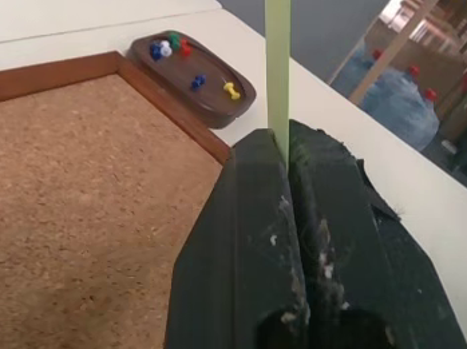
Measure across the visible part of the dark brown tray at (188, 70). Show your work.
True size ≈ 9.4 cm
Edge pixels: (149, 36), (241, 115)
Size in the image = √((241 − 149)² + (115 − 36)²) = 121 px
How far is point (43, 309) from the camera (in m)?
0.171
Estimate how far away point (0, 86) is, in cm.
24.6
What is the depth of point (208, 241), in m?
0.067
